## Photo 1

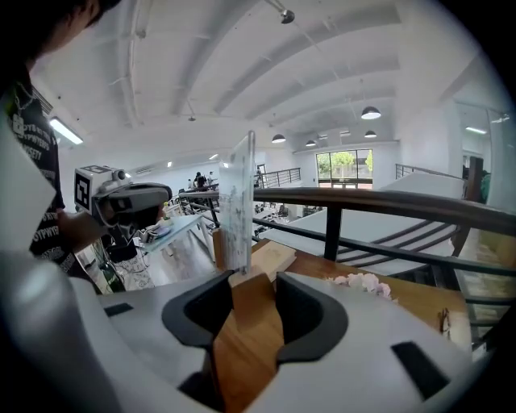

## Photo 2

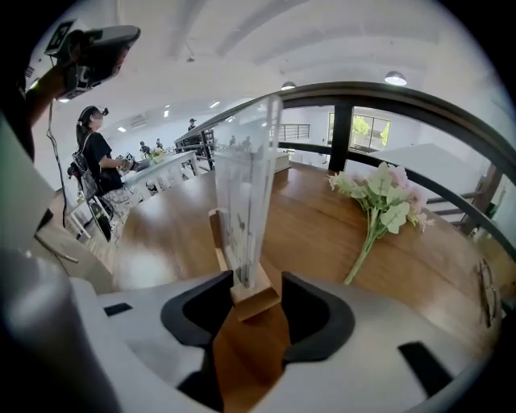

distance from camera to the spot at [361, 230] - 0.153 m
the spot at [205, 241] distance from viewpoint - 0.183 m
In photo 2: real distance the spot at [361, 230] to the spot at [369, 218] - 0.031 m
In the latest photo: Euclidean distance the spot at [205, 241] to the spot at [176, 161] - 1.230 m
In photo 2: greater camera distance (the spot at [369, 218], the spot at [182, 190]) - The spot at [182, 190]
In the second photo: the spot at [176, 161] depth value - 1.025 m
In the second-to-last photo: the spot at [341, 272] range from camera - 0.378 m
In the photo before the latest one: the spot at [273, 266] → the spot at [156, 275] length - 2.118 m
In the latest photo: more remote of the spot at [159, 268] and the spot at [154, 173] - The spot at [154, 173]
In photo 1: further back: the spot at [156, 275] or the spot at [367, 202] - The spot at [156, 275]
